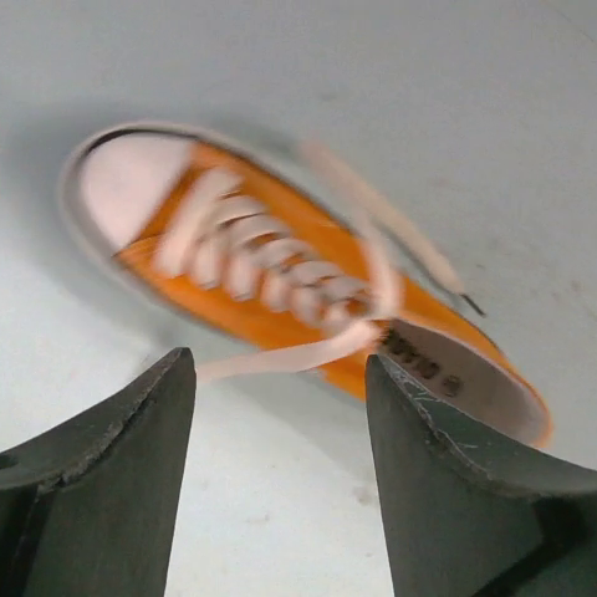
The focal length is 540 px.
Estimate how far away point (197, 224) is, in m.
0.23
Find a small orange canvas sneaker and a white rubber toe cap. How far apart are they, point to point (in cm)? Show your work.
Small orange canvas sneaker: at (182, 214), depth: about 23.1 cm
White rubber toe cap: at (131, 168), depth: about 23.9 cm
Offset across the image: about 3.3 cm
Depth offset = 23.9 - 23.1 = 0.8 cm
Straight-line distance = sqrt(offset across the image^2 + depth offset^2) = sqrt(3.3^2 + 0.8^2) = 3.4 cm
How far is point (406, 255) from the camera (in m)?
0.30
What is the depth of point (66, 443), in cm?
8.4
